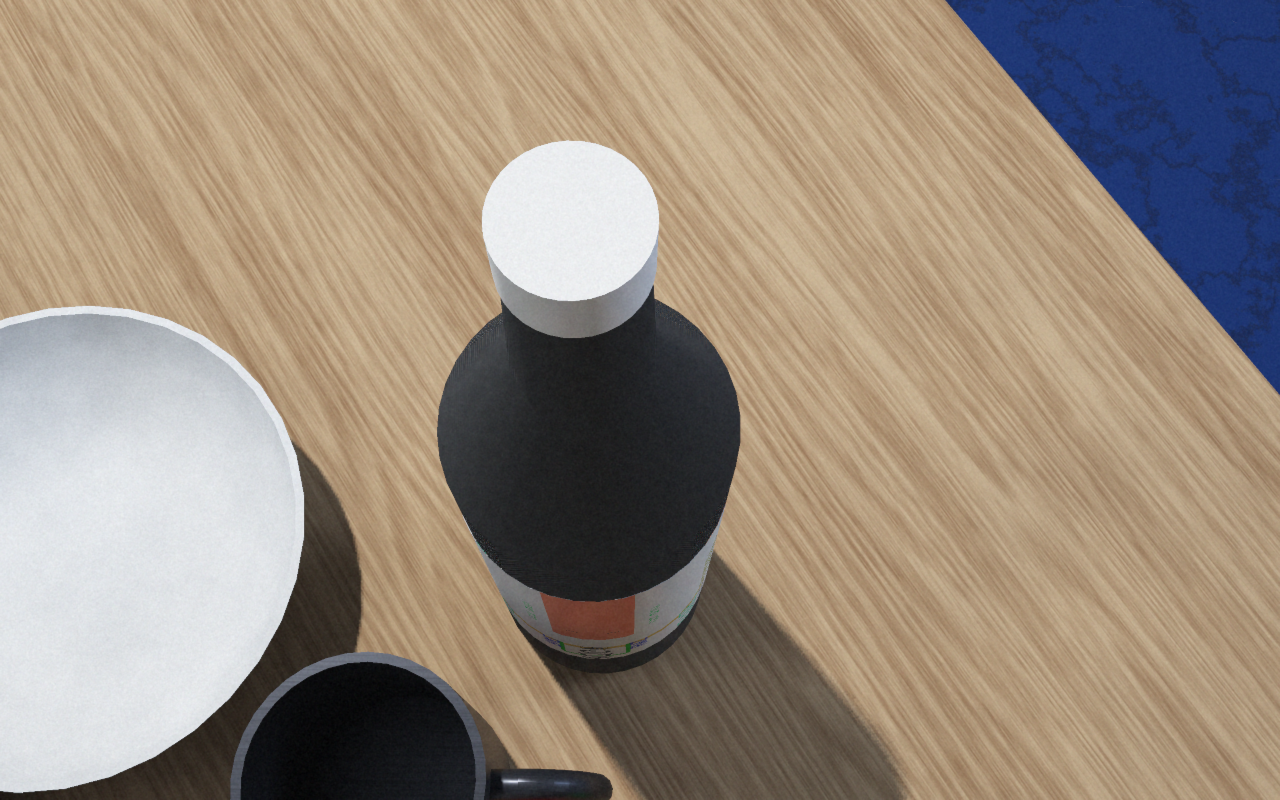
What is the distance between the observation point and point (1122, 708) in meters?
0.50

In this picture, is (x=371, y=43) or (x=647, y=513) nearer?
(x=647, y=513)

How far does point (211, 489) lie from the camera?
517 millimetres

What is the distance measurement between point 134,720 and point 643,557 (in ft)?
0.81

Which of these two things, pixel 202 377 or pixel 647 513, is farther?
pixel 202 377

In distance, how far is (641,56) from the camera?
0.59 metres

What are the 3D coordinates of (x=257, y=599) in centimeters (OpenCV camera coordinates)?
(-13.8, 7.2, 48.7)

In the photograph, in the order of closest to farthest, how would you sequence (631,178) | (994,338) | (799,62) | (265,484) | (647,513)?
(631,178) → (647,513) → (265,484) → (994,338) → (799,62)

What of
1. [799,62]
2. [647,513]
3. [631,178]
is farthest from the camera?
[799,62]

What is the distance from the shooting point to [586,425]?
28.4 cm

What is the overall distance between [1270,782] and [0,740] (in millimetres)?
452

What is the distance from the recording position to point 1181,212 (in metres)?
1.50

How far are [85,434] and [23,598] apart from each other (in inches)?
2.57

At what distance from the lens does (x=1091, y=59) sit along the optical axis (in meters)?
1.57

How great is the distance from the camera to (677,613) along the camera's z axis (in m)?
0.43

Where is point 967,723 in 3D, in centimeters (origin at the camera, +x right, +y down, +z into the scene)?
(12.1, 11.9, 49.7)

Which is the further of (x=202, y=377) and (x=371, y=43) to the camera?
(x=371, y=43)

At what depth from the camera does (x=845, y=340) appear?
1.787 ft

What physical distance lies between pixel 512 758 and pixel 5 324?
0.24 meters

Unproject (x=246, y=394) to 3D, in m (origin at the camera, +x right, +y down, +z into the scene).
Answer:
(-0.144, -0.002, 0.493)

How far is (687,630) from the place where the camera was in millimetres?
507

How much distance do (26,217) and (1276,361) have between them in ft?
4.24

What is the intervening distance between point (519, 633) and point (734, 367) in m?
0.14
